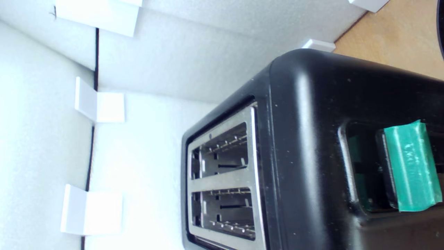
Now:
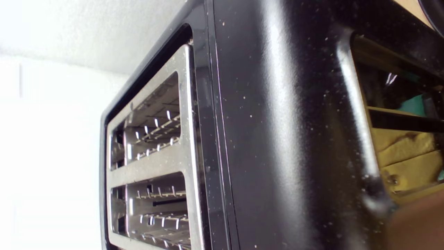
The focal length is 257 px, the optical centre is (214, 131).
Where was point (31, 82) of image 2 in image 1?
[132, 109]
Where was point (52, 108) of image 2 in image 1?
[146, 128]
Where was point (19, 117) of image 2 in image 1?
[125, 135]
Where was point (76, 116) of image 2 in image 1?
[161, 134]
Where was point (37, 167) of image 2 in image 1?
[136, 172]
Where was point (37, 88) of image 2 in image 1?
[136, 113]
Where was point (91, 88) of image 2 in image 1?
[172, 112]
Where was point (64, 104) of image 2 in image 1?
[154, 125]
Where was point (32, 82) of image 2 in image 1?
[132, 109]
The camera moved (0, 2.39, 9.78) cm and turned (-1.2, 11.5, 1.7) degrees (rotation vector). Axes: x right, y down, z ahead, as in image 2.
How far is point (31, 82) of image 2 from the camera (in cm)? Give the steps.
In image 1: (132, 109)
Lens distortion: small
Without the rotation = (132, 109) rotated by (1.2, -11.5, -1.7) degrees = (69, 105)
Disparity in x = 69 - 31 = 38 px
Pixels from centre = 69 - 214 = -145 px
Depth = (focal length × move right - pixels from centre × move ahead) / disparity = (257 × 0 - (-145) × 9.78) / 38 = (0 - (-1418.1)) / 38 = 1418.1 / 38 = 37.3 cm
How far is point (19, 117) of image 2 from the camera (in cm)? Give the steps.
In image 1: (125, 135)
Lens distortion: small
Without the rotation = (125, 135) rotated by (1.2, -11.5, -1.7) degrees = (62, 133)
Disparity in x = 62 - 19 = 43 px
Pixels from centre = 62 - 214 = -152 px
Depth = (focal length × move right - pixels from centre × move ahead) / disparity = (257 × 0 - (-152) × 9.78) / 43 = (0 - (-1486.56)) / 43 = 1486.56 / 43 = 34.6 cm
